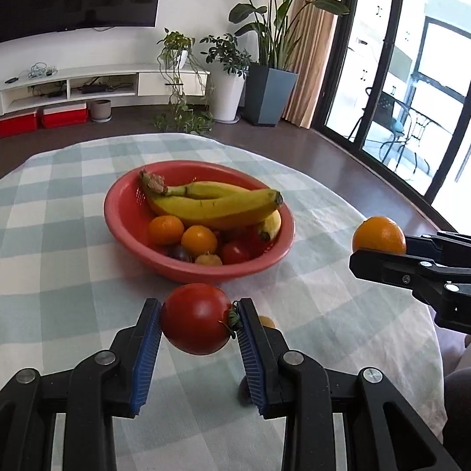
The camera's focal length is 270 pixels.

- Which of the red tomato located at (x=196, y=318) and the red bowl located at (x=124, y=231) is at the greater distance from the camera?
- the red bowl
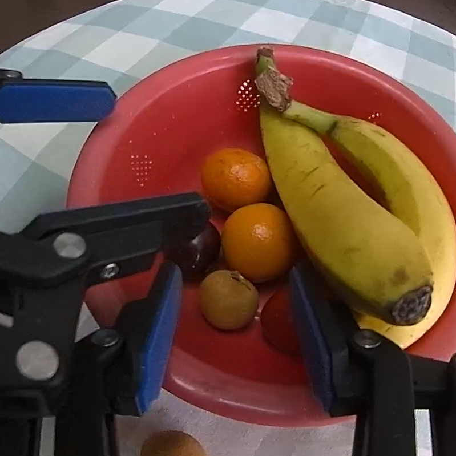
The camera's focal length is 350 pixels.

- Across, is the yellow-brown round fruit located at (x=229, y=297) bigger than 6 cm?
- no
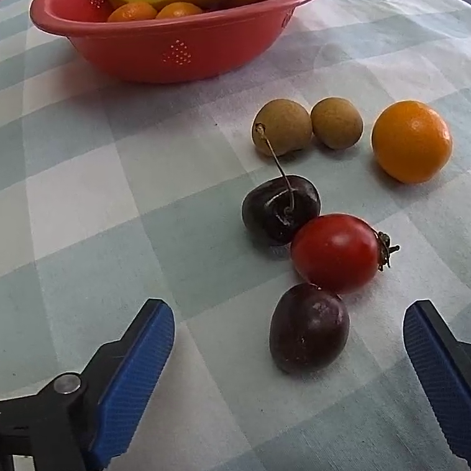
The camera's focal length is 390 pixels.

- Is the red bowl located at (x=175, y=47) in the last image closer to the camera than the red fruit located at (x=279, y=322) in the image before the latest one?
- no
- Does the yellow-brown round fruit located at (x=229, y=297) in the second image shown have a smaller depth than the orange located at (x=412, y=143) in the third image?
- yes
